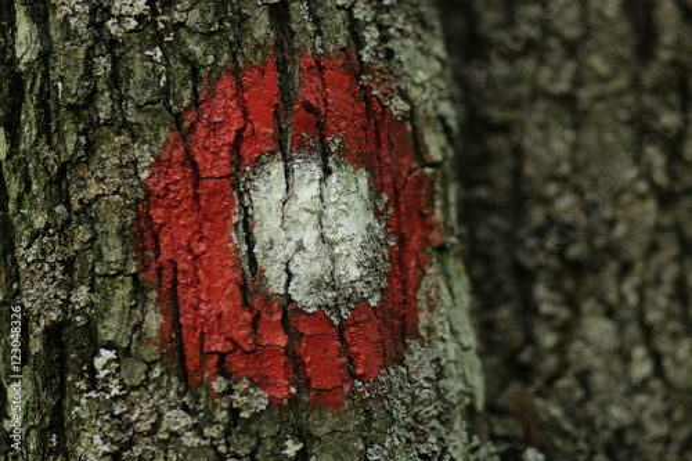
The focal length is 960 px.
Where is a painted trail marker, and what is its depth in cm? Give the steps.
Location: (289, 234)
Endpoints: (278, 400), (303, 57)
Apparent size = sqrt((303 - 278)^2 + (400 - 57)^2) = 344 px
Physical size: about 12.0 cm
Distance = focal length * physical size / apparent size = 960 * 12.0 / 344 = 33.5 cm
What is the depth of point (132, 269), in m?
0.333
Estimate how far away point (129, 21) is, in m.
0.333
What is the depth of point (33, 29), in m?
0.338
